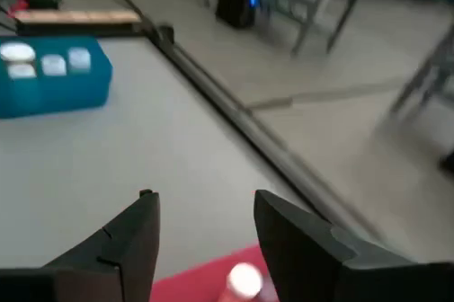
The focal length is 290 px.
Prompt: When resizing the outline of the blue bin at pixel (45, 94) to match the white cap at pixel (244, 276), would a scale factor above 1 be an error?
Response: yes

Prompt: If the blue bin at pixel (45, 94) were tagged 'small' and the white cap at pixel (244, 276) tagged 'large', would the tags be wrong?
Response: yes

